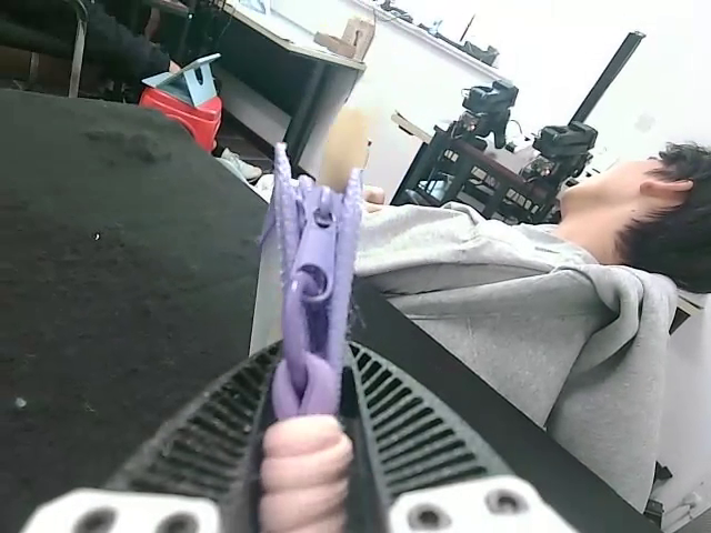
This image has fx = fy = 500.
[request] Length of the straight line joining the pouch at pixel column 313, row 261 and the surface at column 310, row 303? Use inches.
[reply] 0.4 inches
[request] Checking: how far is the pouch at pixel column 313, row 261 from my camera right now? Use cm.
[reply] 12.7 centimeters
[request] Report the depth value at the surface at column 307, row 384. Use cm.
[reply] 11.7 centimeters
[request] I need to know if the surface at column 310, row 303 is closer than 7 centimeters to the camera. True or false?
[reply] false
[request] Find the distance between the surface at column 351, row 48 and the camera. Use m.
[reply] 2.159 meters
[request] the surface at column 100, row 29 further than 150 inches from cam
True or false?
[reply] false
